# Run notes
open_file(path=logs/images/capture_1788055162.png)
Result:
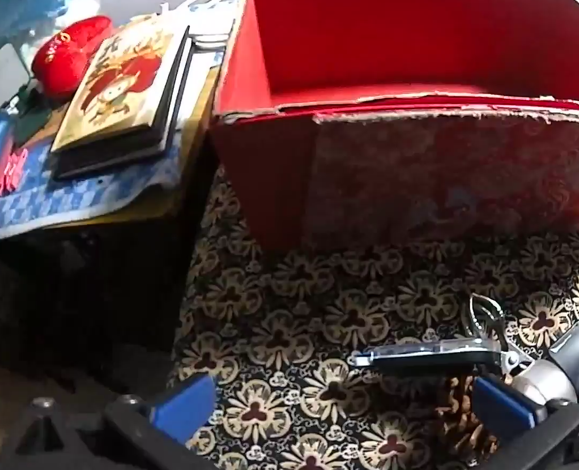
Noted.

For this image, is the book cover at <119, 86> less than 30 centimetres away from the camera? no
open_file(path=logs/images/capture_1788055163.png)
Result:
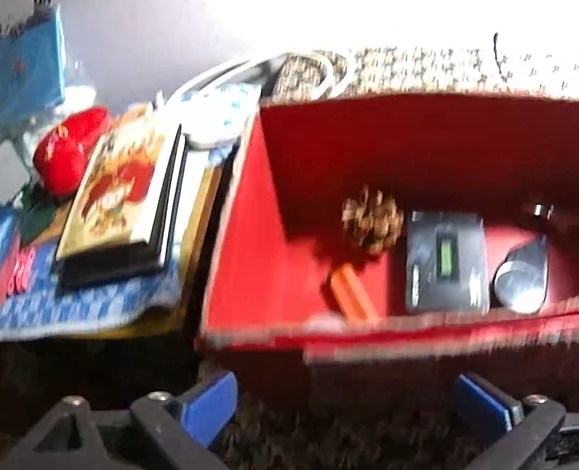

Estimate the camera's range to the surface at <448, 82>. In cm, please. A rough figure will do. 48 centimetres
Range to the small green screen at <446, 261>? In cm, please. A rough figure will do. 28 centimetres
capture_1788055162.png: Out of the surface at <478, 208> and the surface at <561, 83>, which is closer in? the surface at <478, 208>
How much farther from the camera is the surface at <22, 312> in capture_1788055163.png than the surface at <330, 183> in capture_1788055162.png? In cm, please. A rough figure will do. 19 centimetres
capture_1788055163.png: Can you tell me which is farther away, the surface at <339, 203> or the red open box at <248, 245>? the surface at <339, 203>
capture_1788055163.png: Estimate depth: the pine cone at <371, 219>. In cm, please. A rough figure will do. 30 centimetres
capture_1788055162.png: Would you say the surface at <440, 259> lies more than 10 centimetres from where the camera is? yes
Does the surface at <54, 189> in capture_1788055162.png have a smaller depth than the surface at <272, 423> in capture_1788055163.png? no
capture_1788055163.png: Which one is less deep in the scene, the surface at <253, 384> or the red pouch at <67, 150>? the surface at <253, 384>
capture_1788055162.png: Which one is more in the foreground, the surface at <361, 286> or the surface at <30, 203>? the surface at <361, 286>
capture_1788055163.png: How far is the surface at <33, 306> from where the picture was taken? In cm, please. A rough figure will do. 41 centimetres
